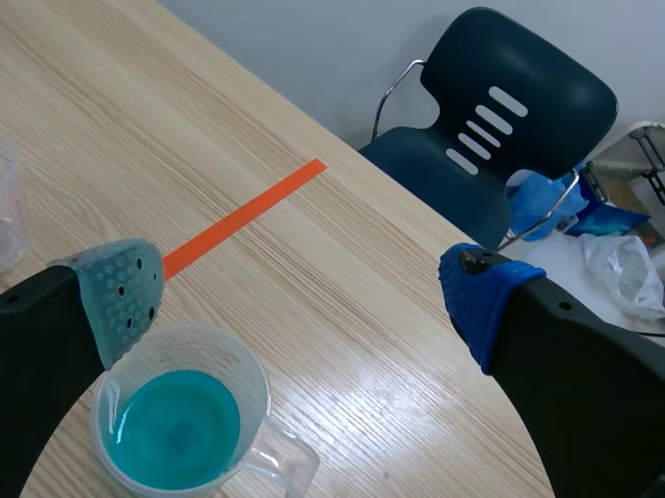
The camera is 328 mm above the table.
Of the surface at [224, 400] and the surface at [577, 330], the surface at [577, 330] is higher.
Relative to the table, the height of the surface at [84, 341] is 227 mm.
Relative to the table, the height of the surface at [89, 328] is 228 mm.
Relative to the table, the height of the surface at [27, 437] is 227 mm.
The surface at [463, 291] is 254 mm above the table.
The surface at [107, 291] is 231 mm above the table.
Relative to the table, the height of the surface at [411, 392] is 0 mm.
